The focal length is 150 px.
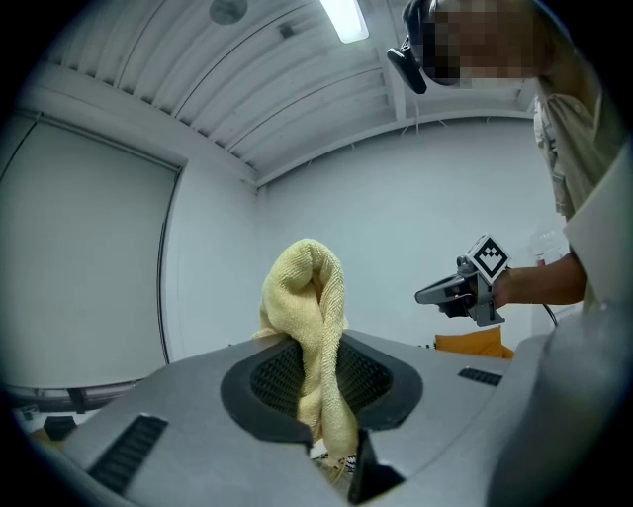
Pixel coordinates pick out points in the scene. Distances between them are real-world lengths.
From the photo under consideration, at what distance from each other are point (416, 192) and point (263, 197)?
190.1 centimetres

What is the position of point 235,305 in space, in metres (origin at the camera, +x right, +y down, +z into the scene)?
(-0.840, 0.542, 1.369)

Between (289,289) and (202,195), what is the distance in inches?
70.46

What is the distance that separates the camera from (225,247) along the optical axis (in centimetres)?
142.9

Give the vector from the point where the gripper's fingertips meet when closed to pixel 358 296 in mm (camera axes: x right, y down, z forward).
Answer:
(361, 345, 1184)

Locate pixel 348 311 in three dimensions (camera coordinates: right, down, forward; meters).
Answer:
(0.284, 0.542, 1.304)

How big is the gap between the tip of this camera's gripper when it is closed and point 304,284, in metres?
0.04

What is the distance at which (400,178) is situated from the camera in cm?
127.4

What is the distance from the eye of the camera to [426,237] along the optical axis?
1115mm

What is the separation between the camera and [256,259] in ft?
5.86

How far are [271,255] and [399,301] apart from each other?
1.48m

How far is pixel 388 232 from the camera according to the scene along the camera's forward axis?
49.90 inches

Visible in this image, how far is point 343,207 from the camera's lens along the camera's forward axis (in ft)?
4.89

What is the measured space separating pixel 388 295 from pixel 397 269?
0.771 ft

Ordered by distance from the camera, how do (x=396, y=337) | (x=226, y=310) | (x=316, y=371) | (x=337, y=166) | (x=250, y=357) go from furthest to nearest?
(x=337, y=166) > (x=226, y=310) > (x=396, y=337) > (x=316, y=371) > (x=250, y=357)

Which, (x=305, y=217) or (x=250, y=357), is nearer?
(x=250, y=357)

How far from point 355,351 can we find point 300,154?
6.593 ft

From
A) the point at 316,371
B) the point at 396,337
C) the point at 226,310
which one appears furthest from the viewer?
the point at 226,310

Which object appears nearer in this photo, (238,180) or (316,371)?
(316,371)

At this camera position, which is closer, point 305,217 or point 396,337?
point 396,337

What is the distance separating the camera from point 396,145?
132.2cm

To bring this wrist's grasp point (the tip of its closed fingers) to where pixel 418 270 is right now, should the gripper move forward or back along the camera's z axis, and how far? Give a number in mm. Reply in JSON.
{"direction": "forward", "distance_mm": 998}

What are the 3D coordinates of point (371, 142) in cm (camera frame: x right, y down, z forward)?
(62.7, -129.7, 145.5)

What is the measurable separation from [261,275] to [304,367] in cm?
184.5

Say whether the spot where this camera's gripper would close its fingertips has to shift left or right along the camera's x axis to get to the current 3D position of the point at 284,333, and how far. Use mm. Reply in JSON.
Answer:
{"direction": "left", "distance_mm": 30}

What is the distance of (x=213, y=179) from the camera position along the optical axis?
1.41 meters

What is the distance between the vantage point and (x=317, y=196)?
64.81 inches
